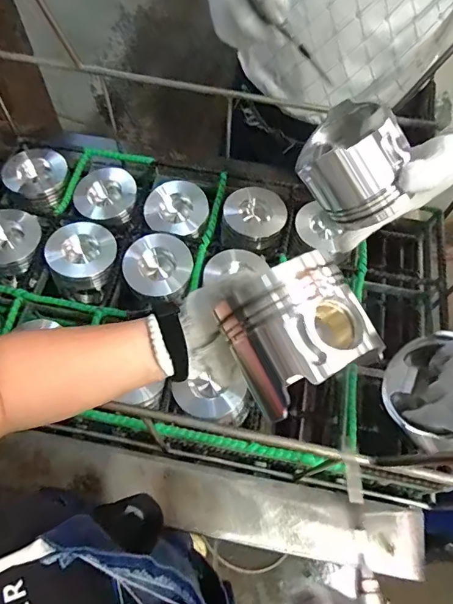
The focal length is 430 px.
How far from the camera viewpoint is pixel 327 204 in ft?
1.577

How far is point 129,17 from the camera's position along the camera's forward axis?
3.681ft

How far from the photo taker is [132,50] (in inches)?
47.25

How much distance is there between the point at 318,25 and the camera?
0.588 m

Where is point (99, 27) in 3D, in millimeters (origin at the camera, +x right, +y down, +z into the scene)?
(-340, -736, 1140)

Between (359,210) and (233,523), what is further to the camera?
(233,523)

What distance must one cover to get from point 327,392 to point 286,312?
0.419 meters

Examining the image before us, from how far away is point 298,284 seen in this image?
1.020ft

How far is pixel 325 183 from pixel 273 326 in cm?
22.0

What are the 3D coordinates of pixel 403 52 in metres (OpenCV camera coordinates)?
(0.252, -0.356, 0.606)

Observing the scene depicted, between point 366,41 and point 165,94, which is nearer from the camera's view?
point 366,41

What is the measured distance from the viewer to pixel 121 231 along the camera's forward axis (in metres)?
0.723

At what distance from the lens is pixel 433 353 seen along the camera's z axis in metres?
0.480

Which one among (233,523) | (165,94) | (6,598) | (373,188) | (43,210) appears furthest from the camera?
(165,94)

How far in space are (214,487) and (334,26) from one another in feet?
2.153

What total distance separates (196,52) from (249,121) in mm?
460

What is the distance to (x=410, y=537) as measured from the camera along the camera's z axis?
593 mm

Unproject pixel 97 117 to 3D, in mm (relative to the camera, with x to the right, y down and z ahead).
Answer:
(-415, -594, 1369)

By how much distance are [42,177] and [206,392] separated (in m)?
0.486

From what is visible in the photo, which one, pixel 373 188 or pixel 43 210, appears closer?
pixel 373 188

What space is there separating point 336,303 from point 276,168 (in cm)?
60.8

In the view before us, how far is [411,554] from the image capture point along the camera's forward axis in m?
0.584

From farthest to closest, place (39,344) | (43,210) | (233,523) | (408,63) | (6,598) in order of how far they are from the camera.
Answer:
1. (43,210)
2. (408,63)
3. (233,523)
4. (39,344)
5. (6,598)
